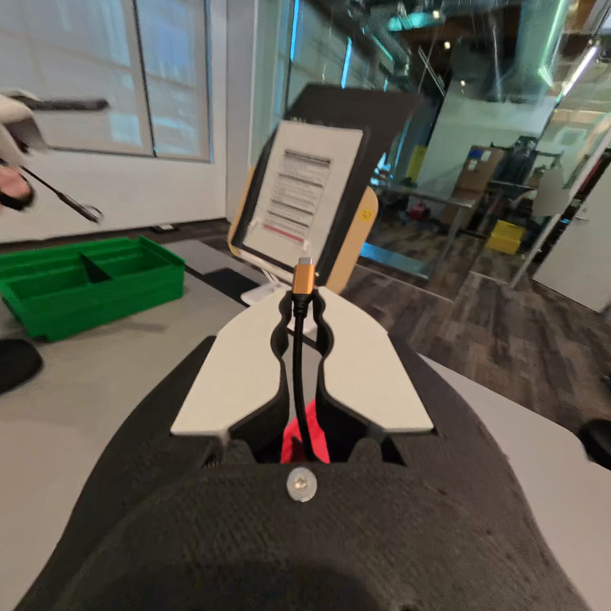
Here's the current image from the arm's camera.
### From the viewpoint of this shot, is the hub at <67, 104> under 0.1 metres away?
no

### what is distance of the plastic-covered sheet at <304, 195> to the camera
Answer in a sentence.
Measured from the camera, the plastic-covered sheet at <304, 195> is 0.54 metres away.

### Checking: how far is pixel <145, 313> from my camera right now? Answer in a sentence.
Pixel <145, 313> is at a depth of 0.59 metres.

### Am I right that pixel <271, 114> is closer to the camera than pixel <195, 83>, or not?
no

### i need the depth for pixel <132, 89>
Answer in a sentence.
The depth of pixel <132, 89> is 2.42 metres.

